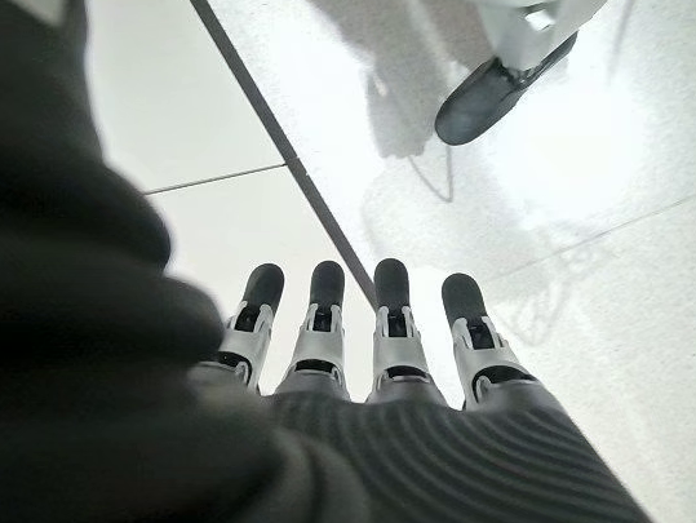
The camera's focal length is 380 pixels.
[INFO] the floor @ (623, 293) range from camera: 521 millimeters.
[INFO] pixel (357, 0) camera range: 502 millimeters.
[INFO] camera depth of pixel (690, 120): 451 millimeters.
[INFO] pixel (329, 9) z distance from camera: 512 millimeters.
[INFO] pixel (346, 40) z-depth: 520 millimeters.
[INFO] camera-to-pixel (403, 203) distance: 568 millimeters.
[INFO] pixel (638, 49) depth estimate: 448 millimeters.
